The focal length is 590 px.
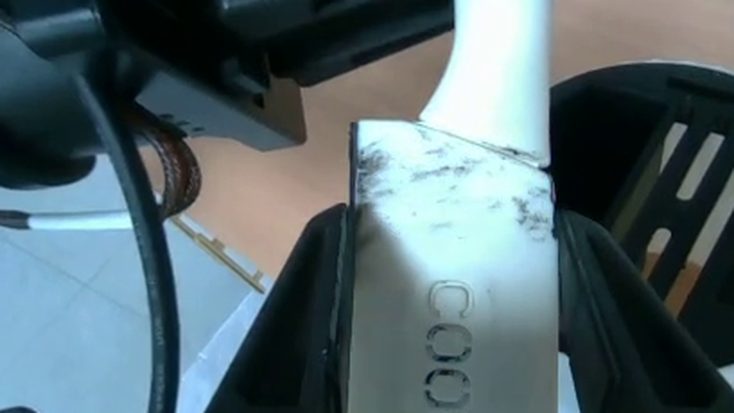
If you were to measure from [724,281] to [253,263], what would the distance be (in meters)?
0.38

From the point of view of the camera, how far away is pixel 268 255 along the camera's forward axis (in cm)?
51.4

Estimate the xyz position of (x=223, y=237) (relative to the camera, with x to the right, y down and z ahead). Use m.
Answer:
(-0.129, 0.030, 0.542)

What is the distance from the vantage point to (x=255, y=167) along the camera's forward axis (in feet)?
1.91

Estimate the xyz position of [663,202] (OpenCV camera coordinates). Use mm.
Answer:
(117, -2, 223)

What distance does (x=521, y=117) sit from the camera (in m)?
0.14

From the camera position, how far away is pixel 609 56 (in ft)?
1.66

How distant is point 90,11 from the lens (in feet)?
0.44

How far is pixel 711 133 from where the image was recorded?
0.23 meters

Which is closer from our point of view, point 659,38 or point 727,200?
point 727,200

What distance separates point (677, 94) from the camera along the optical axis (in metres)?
0.24

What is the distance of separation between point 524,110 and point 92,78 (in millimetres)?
106

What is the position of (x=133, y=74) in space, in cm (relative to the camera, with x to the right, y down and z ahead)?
(-5.8, -3.3, 15.4)

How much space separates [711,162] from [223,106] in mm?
186

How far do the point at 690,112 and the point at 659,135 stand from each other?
0.02 meters

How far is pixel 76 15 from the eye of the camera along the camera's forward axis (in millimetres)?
135

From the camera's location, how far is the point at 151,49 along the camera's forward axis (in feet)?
0.49

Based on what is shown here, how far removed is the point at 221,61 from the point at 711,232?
18.5cm

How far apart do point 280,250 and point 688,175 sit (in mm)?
352
